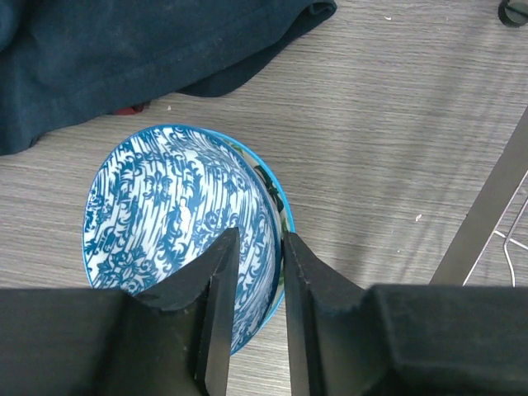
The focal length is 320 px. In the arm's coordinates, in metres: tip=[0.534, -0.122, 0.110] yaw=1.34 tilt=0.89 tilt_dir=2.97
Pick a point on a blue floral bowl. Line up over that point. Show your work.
Blue floral bowl: pixel (173, 186)
Where the gripper would land: (264, 229)
Gap right in the image ≈ -0.056 m
Gap up in the image ≈ 0.025 m
Image right, in the arm's axes = (cos(yaw), sin(yaw)) = (cos(1.34), sin(1.34)) = (0.229, 0.973)
Image up, in the arm's axes = (-sin(yaw), cos(yaw)) = (-0.973, 0.229)
Move = gap right × image right + gap up × image up = -0.056 × (0.229, 0.973) + 0.025 × (-0.973, 0.229) = (-0.037, -0.049) m
New position = tip + move = (0.534, -0.122) + (-0.037, -0.049) = (0.497, -0.171) m
Length of the move = √((-0.037)² + (-0.049)²) = 0.061 m
Already lined up (within 0.02 m)? 0.061 ≥ 0.02, so no
